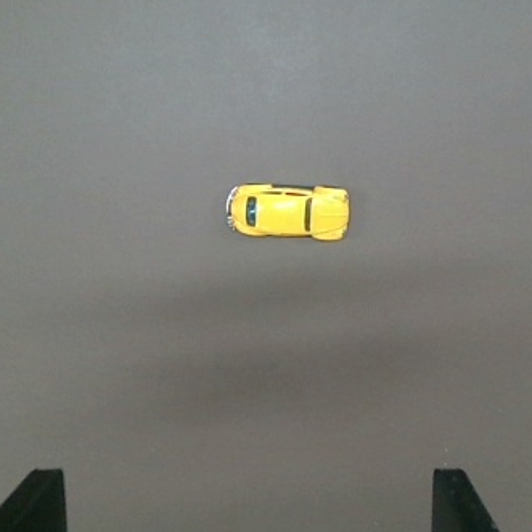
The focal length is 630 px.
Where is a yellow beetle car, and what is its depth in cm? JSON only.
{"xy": [259, 208], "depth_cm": 54.6}
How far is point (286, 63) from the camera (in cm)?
55.5
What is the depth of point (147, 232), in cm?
57.8
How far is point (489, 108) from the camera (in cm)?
56.4
